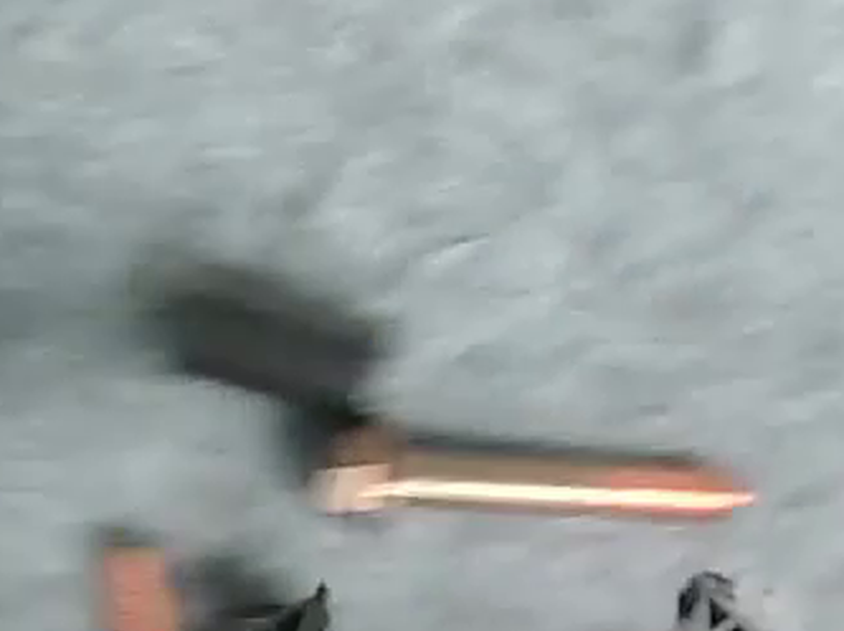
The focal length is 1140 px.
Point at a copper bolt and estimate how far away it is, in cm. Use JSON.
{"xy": [376, 467], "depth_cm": 18.4}
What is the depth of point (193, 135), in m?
0.194
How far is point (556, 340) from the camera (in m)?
0.202
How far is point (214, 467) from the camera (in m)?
0.189
